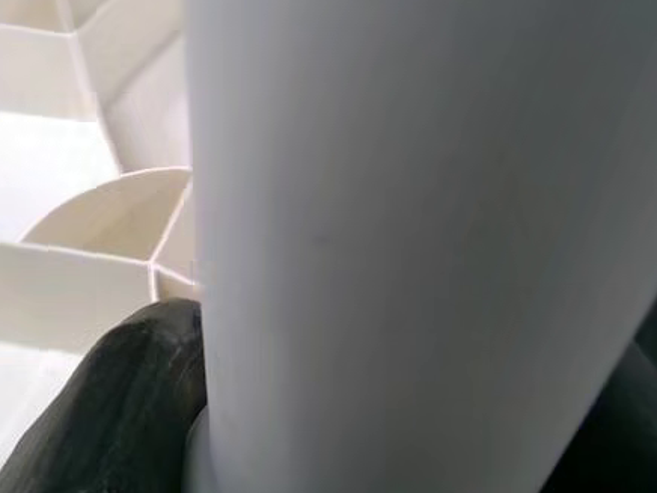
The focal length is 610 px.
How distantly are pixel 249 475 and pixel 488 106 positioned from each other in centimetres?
4.0

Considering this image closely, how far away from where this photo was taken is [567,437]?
0.059m

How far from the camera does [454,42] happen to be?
4.5 cm

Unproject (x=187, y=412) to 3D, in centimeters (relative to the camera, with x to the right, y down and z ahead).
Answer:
(-1.6, 1.9, 6.7)

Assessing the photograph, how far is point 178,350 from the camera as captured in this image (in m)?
0.069

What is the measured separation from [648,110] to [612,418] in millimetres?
31

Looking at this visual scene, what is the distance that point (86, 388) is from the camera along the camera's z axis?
0.207 ft

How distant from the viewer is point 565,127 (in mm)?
45

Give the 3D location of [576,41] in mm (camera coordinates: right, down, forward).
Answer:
(16, -14, 42)

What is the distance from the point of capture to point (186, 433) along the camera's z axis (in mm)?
68

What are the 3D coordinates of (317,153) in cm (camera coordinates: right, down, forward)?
(-0.1, -0.7, 4.8)

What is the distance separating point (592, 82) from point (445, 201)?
0.013 metres

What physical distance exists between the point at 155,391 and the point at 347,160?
1.34 inches

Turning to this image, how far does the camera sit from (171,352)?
0.068 m

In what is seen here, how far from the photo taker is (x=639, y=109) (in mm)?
45

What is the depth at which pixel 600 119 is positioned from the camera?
0.045m
